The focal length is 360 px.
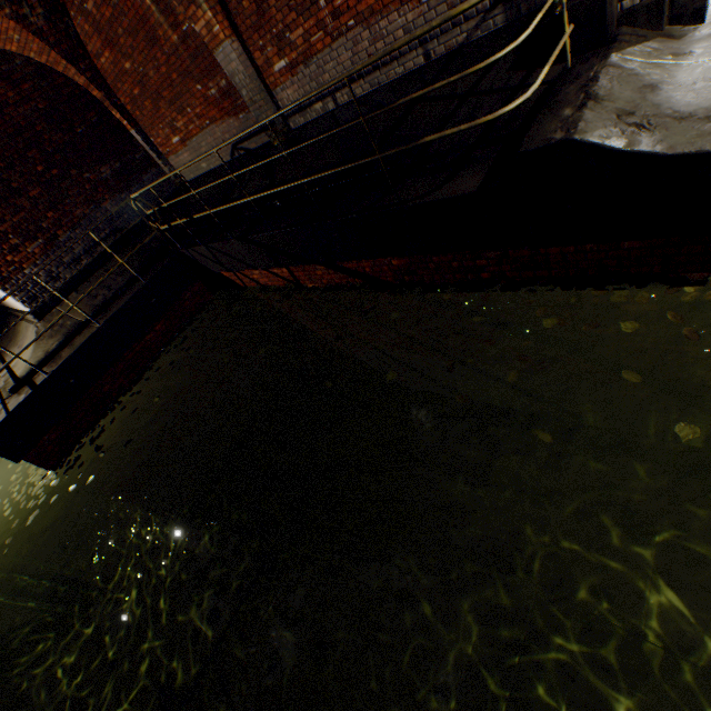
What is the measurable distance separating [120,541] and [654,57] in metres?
14.4

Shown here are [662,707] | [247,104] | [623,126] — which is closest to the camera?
[623,126]

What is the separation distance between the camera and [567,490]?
568 centimetres

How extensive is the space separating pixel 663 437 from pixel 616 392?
1.09 metres

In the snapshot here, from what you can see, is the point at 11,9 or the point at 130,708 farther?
the point at 130,708

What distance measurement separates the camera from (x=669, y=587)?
465 centimetres

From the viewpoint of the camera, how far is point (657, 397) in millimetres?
4465

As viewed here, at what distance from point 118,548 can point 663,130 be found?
1395 cm

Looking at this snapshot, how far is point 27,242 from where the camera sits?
25.6ft

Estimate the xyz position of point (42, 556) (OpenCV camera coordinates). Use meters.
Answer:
(-10.21, 6.55, 11.61)

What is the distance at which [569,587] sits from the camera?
5156 millimetres

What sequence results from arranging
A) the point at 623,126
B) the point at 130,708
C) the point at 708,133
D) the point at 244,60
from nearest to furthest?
the point at 708,133 → the point at 623,126 → the point at 244,60 → the point at 130,708

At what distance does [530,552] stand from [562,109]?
5.91 m

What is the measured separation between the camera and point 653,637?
14.7 feet

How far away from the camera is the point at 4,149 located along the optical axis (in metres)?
7.41

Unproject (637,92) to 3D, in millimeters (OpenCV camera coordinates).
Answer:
(2350, -2193, 2967)

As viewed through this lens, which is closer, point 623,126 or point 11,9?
point 623,126

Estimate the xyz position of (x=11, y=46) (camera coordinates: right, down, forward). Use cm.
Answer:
(-691, -622, 714)

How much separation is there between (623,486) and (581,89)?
519cm

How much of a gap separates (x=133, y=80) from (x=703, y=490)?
12696mm

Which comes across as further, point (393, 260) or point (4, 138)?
point (4, 138)

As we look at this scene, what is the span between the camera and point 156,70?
286 inches

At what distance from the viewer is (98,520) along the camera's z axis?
11.6 m
